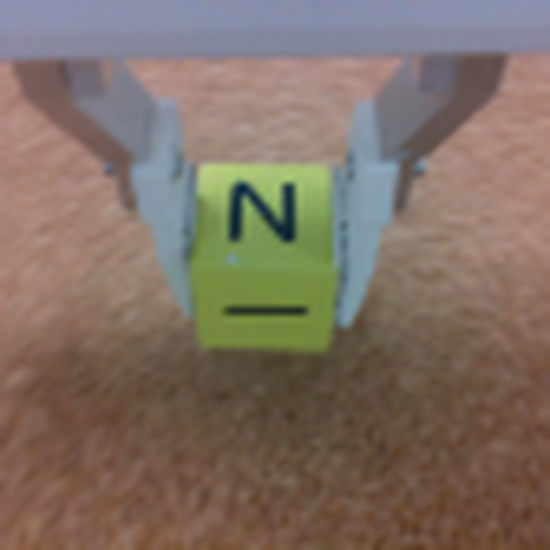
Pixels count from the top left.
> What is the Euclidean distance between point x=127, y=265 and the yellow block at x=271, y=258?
approx. 7cm
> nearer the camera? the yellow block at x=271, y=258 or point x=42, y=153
the yellow block at x=271, y=258
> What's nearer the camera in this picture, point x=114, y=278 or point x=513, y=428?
point x=513, y=428
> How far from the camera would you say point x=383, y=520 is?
approx. 18cm
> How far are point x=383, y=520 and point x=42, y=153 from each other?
approx. 17cm
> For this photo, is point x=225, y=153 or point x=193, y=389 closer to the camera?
point x=193, y=389
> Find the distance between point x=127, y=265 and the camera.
approx. 22cm
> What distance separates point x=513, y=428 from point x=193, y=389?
approx. 9cm
